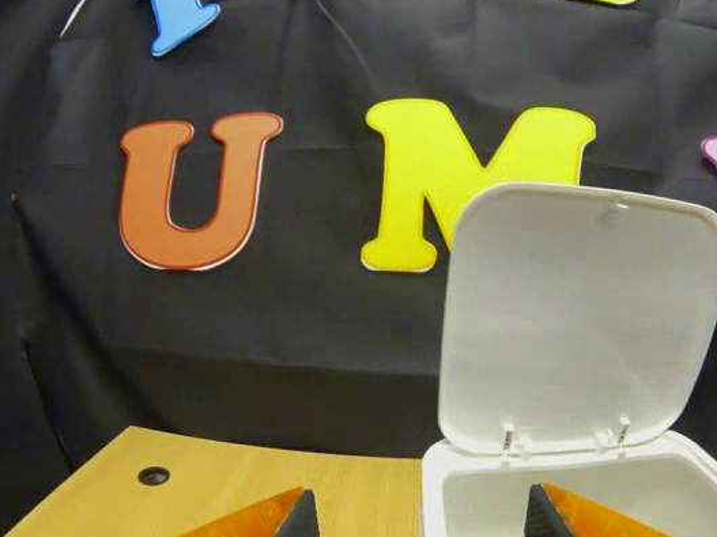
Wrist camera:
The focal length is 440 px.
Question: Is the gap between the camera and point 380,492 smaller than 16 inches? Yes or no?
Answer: No

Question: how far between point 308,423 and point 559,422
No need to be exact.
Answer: 20 inches

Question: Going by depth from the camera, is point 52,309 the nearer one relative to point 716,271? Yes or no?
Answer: No

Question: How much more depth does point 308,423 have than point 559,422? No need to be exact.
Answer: 17 inches

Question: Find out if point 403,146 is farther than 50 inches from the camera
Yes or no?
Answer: No

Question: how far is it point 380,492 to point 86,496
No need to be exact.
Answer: 19 inches

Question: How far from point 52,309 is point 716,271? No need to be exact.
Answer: 39 inches

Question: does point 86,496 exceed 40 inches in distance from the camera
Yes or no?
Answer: No

